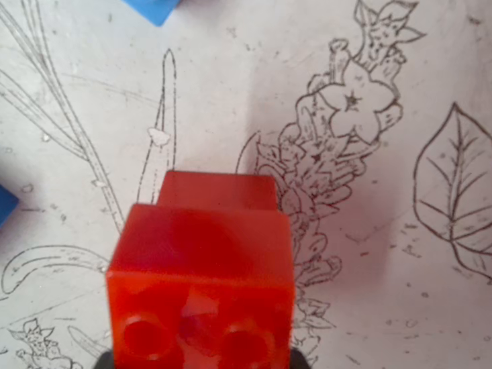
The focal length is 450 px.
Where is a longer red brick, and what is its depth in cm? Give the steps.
Location: (202, 340)
Edge pixels: (112, 347), (289, 355)
Apparent size = √((289 − 112)² + (355 − 347)²) = 177 px
Physical size ≈ 3.1 cm
Distance = focal length × physical size / apparent size = 450 × 3.1 / 177 = 7.9 cm
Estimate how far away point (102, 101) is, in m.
0.129
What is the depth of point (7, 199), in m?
0.141
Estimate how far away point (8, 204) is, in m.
0.141
